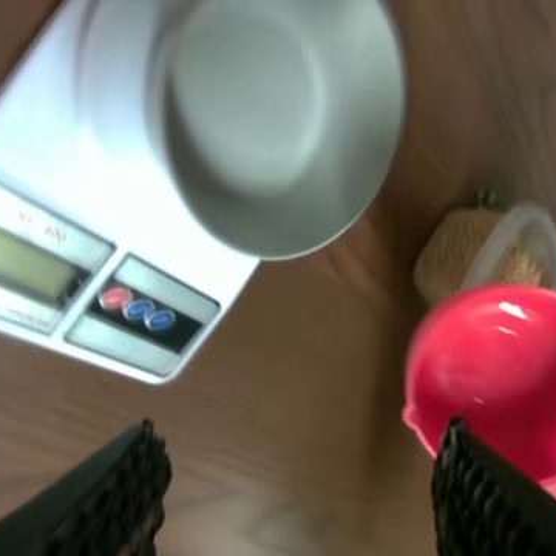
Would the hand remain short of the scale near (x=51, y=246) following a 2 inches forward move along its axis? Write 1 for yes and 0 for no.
1
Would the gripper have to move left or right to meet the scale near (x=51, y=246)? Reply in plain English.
To center on the scale near (x=51, y=246), the arm must translate left.
